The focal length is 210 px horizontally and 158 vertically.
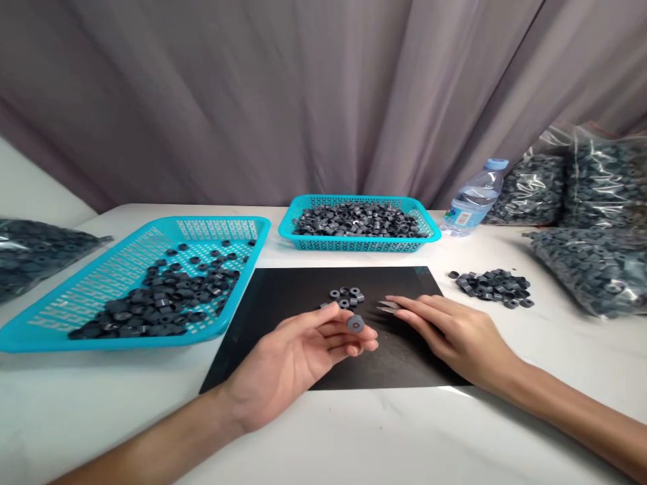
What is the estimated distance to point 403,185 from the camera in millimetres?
504

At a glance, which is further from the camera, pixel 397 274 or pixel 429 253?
pixel 429 253

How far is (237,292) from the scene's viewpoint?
0.856 feet

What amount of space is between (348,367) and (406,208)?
16.23 inches

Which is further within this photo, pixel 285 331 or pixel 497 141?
pixel 497 141

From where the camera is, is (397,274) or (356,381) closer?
(356,381)

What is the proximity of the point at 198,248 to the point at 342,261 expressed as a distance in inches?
10.68

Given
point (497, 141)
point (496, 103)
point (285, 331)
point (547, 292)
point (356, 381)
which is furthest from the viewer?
point (497, 141)

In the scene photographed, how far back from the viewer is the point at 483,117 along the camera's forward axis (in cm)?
35.9

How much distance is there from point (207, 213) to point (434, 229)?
1.716ft

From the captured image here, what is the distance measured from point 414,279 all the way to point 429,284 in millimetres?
25

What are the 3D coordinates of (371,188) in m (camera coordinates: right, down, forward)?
(0.115, -0.171, 0.500)

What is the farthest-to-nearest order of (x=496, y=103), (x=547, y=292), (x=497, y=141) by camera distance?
1. (x=497, y=141)
2. (x=496, y=103)
3. (x=547, y=292)

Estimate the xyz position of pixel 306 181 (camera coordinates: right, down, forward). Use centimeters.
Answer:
(-3.7, -18.6, 50.1)

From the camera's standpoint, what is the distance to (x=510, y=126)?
361 mm

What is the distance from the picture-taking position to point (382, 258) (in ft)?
1.247

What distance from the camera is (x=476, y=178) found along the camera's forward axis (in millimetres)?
358

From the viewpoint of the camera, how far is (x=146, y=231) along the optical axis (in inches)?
15.20

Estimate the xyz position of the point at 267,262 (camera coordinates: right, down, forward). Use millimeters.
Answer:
(-95, 46, 382)

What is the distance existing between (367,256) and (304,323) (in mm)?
238

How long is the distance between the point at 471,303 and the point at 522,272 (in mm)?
145

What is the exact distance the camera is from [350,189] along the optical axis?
1.649ft

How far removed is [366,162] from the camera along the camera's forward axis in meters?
0.453
